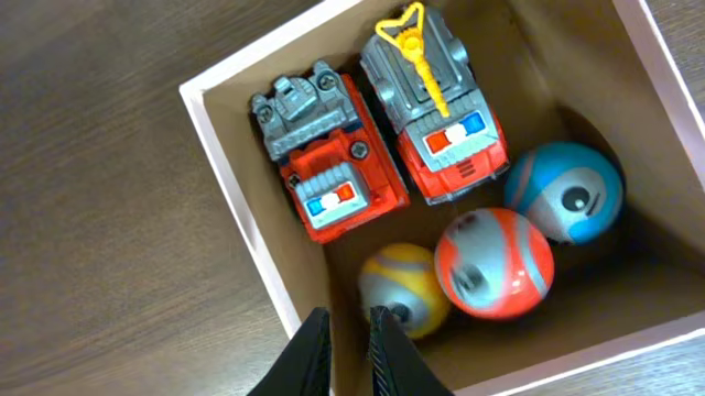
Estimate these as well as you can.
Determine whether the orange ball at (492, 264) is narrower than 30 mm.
no
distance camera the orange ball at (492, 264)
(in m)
Maybe 0.180 m.
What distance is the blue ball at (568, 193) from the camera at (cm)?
19.0 cm, roughly.
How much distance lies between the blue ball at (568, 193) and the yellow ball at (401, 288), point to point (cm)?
10.4 cm
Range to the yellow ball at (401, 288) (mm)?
About 203 mm.
